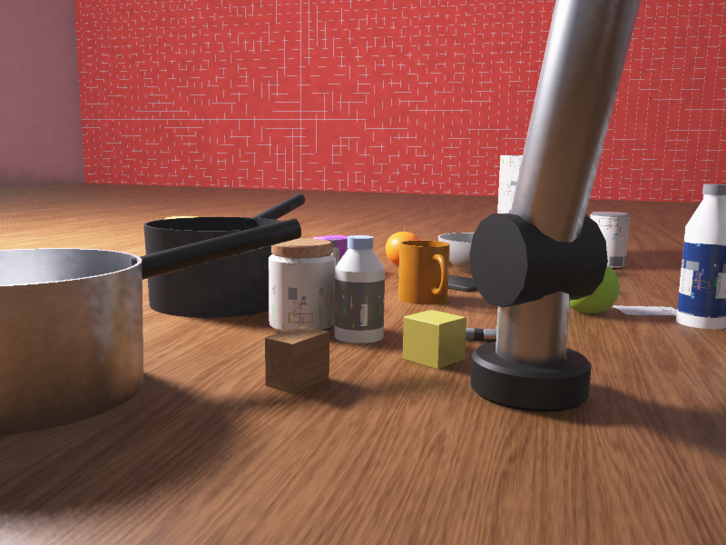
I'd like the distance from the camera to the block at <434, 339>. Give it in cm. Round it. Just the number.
66
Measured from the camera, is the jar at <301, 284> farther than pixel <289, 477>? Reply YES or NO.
YES
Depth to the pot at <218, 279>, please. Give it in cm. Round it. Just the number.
84
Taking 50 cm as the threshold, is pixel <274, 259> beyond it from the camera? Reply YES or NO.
YES
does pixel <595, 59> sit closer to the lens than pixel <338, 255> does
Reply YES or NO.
YES
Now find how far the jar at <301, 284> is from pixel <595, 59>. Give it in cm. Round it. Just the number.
41
